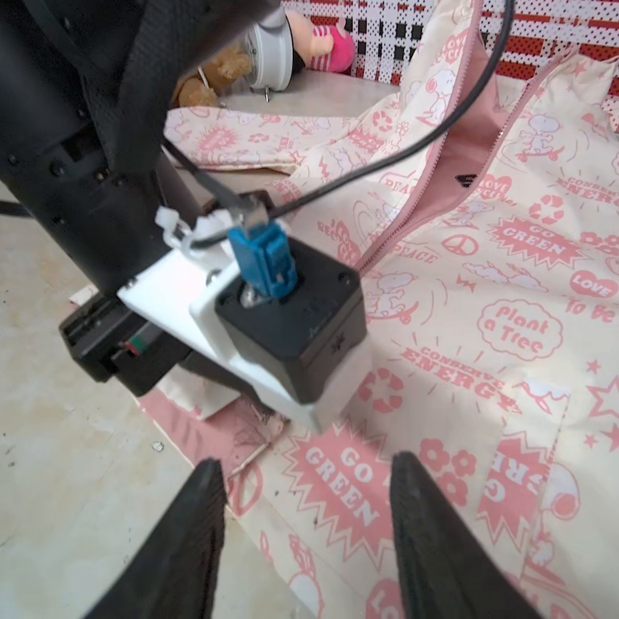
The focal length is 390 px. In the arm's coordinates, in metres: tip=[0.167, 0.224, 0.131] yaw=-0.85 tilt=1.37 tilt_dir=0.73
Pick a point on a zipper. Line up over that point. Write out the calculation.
Zipper: pixel (403, 228)
Spot straight below the gripper: (317, 618)
Offset right in the picture ≈ 0.086 m
Offset up in the picture ≈ 0.261 m
Picture right, in the arm's axes = (cos(yaw), sin(yaw)) = (cos(-0.85), sin(-0.85)) = (0.660, -0.751)
Picture up, in the arm's axes = (-sin(yaw), cos(yaw)) = (0.751, 0.660)
Move = offset right * picture right + offset up * picture up = 0.086 * (0.660, -0.751) + 0.261 * (0.751, 0.660) = (0.253, 0.108) m
Target = tip + move = (0.167, 0.224) + (0.253, 0.108) = (0.420, 0.332) m
Distance to move = sqrt(0.253^2 + 0.108^2) = 0.275 m
Lined up to begin with (within 0.02 m)? 0.275 >= 0.02, so no
